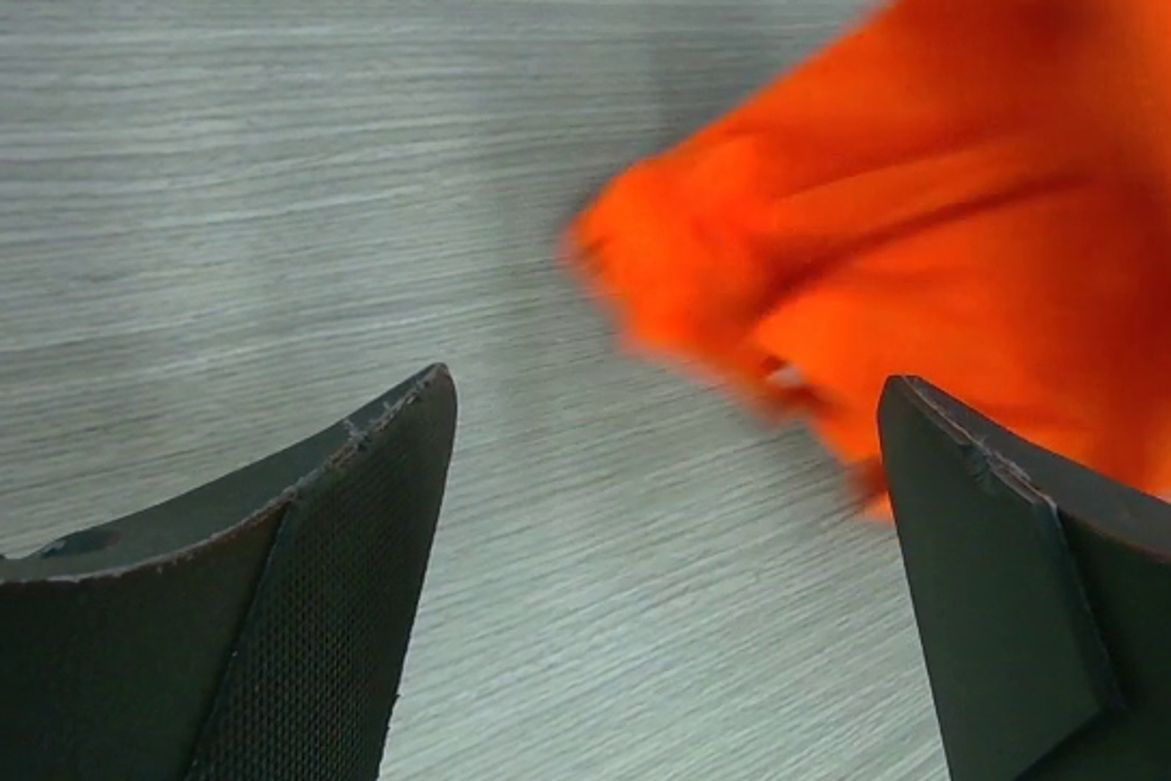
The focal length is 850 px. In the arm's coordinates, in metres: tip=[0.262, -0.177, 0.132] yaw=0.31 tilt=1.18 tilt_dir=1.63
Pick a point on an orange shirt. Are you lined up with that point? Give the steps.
Orange shirt: at (1014, 195)
Spot straight below the gripper: (470, 430)
Error right in the picture ≈ 0.096 m
Error up in the picture ≈ 0.052 m
Picture right, in the arm's axes = (cos(yaw), sin(yaw)) = (cos(0.31), sin(0.31)) = (0.952, 0.305)
Picture up, in the arm's axes = (-sin(yaw), cos(yaw)) = (-0.305, 0.952)
Move = error right · picture right + error up · picture up = 0.096 · (0.952, 0.305) + 0.052 · (-0.305, 0.952) = (0.076, 0.079) m
Goal = tip + move = (0.262, -0.177) + (0.076, 0.079) = (0.338, -0.098) m
Length of the move = √(0.076² + 0.079²) = 0.110 m
Lined up (within 0.02 m)? 0.110 ≥ 0.02, so no
